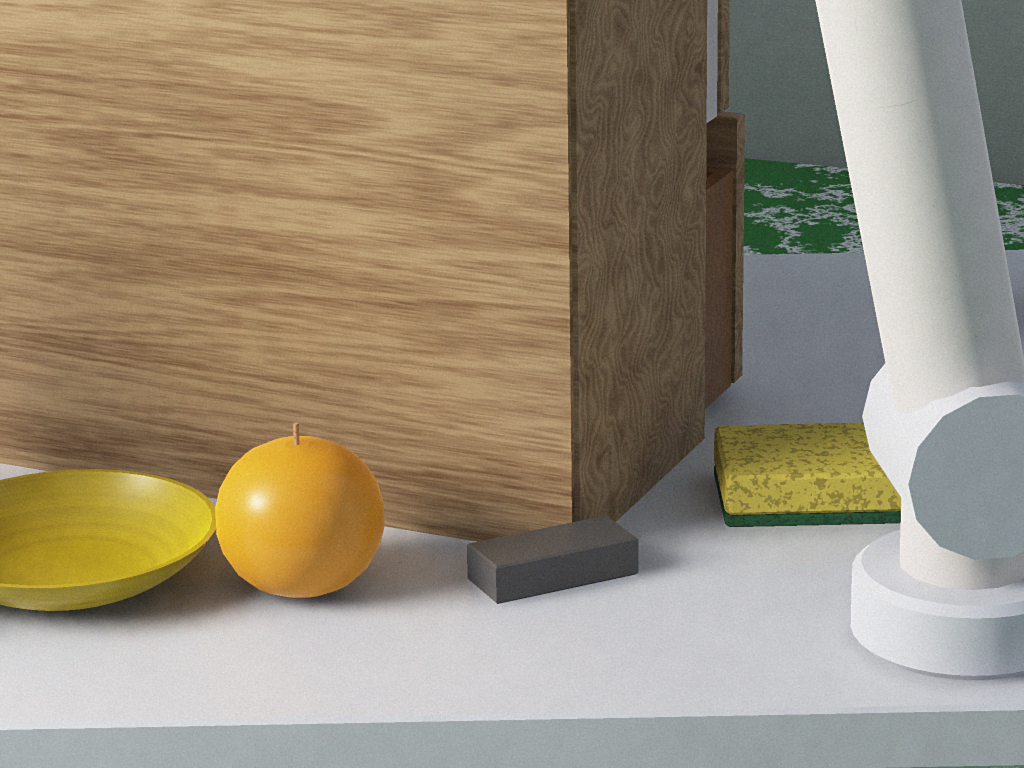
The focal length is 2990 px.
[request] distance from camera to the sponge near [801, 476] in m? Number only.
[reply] 1.44
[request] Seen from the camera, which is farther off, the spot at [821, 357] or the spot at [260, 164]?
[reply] spot at [821, 357]
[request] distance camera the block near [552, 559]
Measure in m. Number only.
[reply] 1.38
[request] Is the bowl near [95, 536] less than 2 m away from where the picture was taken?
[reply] Yes.
